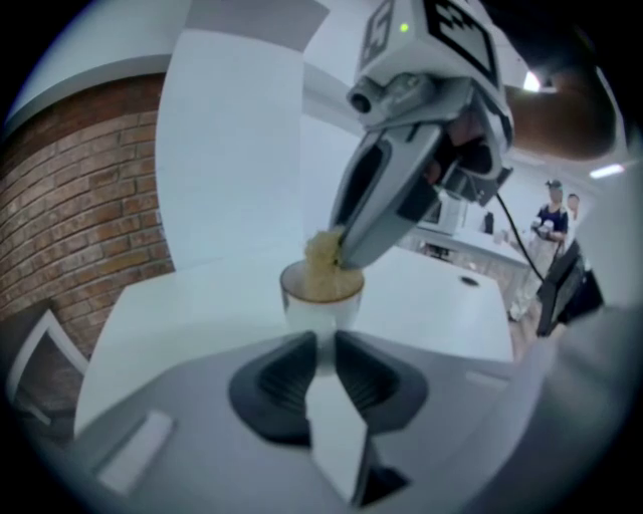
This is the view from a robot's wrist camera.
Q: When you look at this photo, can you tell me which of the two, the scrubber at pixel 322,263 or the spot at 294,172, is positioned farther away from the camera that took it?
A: My answer is the spot at 294,172.
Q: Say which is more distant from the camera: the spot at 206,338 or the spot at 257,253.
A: The spot at 257,253 sits farther back.
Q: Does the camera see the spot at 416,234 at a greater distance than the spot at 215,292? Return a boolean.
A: true
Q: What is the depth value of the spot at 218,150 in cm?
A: Close to 28.9 centimeters.
